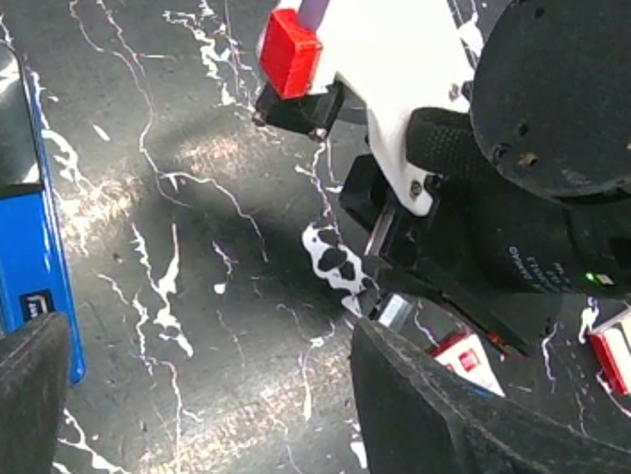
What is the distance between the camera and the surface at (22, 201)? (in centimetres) 26.6 cm
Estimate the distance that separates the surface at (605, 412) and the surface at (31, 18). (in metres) 0.379 m
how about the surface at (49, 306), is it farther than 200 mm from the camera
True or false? true
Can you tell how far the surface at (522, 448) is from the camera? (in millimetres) 83 mm
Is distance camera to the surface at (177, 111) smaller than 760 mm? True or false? true
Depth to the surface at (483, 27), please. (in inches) 16.8 in
